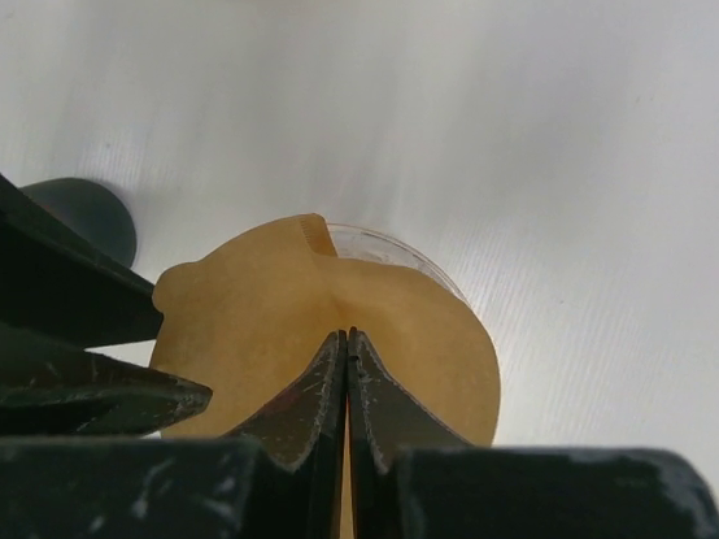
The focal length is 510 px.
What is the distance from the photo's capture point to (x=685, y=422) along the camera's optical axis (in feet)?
1.23

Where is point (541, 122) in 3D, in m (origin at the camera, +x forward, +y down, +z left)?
(0.352, -0.102, -0.127)

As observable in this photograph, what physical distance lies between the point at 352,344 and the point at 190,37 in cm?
31.5

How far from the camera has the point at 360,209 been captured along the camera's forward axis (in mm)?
366

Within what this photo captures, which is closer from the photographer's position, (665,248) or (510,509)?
(510,509)

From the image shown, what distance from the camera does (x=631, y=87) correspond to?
34.6 cm

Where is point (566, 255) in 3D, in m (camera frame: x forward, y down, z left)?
(0.362, -0.010, -0.148)

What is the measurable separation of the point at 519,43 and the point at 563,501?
370 mm

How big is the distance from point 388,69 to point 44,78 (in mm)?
249

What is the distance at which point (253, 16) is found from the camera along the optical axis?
35.3cm

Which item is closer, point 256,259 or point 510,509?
point 510,509

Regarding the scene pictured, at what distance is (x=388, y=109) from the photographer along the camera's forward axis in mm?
356

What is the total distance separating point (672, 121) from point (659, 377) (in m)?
0.18

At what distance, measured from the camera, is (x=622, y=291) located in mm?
364

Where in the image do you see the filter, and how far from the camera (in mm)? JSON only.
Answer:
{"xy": [426, 347], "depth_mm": 153}

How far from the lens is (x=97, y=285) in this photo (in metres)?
0.14

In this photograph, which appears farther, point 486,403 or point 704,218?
point 704,218

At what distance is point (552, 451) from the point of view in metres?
0.03
